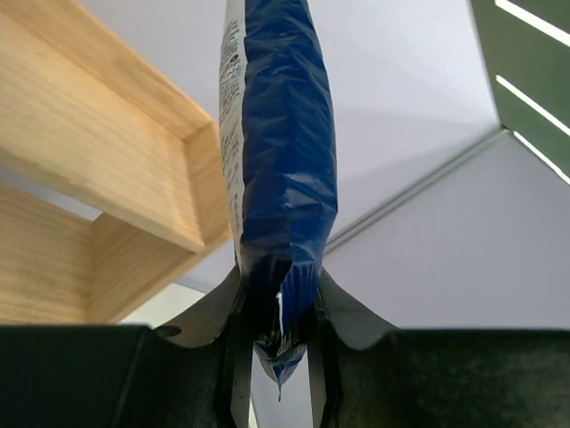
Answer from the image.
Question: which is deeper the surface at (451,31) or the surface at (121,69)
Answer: The surface at (451,31).

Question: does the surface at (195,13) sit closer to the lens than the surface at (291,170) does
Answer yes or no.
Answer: No.

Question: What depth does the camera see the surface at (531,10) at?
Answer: 64.7 cm.

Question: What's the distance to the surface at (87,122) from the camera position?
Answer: 35.7 cm.

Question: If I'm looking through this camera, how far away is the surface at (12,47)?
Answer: 33.0 cm.

